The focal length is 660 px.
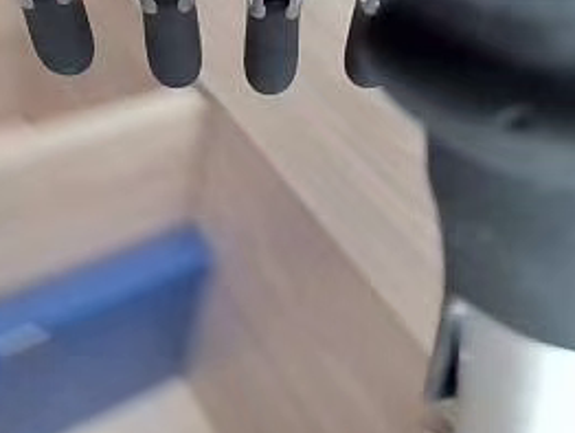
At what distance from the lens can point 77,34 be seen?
0.145m

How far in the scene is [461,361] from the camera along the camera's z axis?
77 millimetres

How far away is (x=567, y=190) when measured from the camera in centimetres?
5.6

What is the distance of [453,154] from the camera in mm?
63

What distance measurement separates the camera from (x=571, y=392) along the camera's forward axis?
6.9cm

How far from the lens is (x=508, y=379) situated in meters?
0.072

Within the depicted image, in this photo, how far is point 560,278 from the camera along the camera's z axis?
0.062 m
